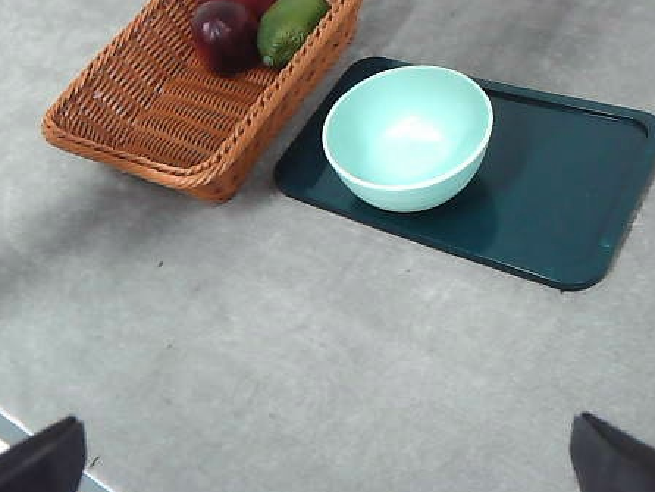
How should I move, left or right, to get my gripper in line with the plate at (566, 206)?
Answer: Right.
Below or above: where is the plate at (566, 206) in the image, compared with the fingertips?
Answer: Above.
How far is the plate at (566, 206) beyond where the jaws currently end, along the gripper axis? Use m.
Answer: 0.346 m.
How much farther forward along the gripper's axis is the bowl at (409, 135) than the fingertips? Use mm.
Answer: 414 mm.
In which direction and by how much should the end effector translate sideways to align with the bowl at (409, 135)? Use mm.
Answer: 63 mm to the right.
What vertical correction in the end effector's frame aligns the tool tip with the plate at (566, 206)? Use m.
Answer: 0.050 m down.
